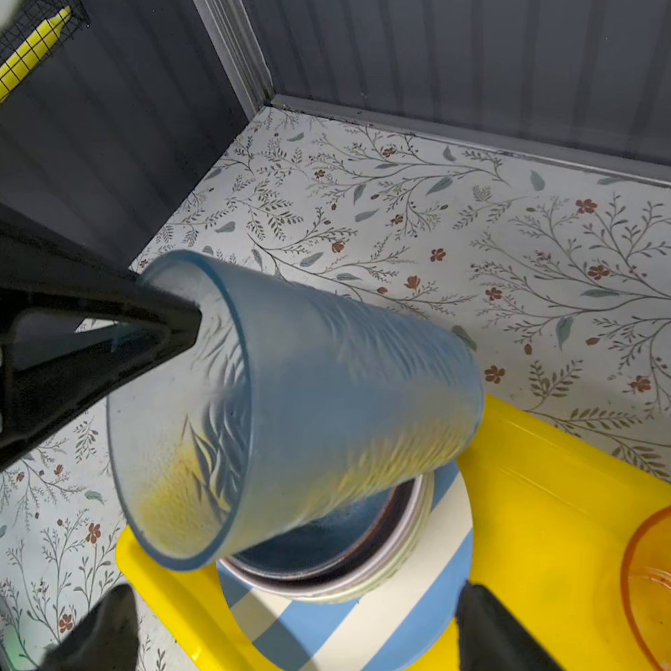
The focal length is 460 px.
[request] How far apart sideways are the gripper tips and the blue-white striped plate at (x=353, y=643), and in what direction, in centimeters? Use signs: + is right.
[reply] +3.9
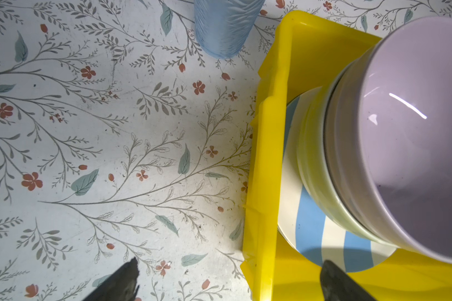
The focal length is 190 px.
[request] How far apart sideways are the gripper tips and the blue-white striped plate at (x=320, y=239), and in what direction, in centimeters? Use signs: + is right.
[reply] +10.4
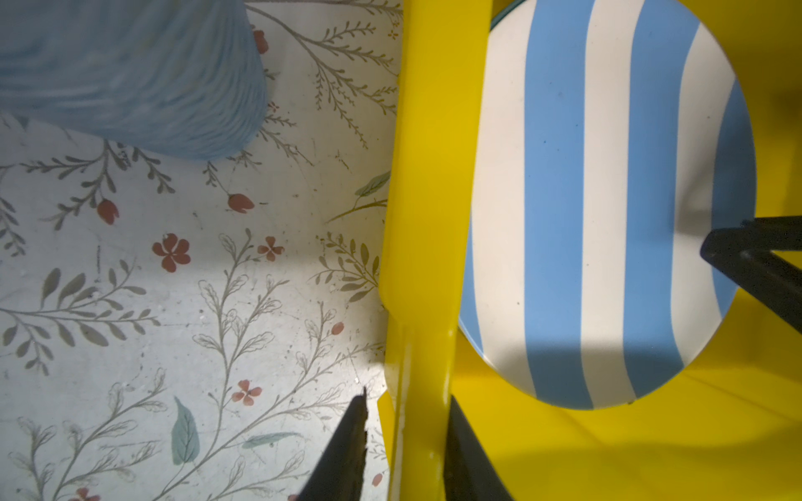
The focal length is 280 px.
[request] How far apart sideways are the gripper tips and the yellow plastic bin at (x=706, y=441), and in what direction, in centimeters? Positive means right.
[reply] +15.5
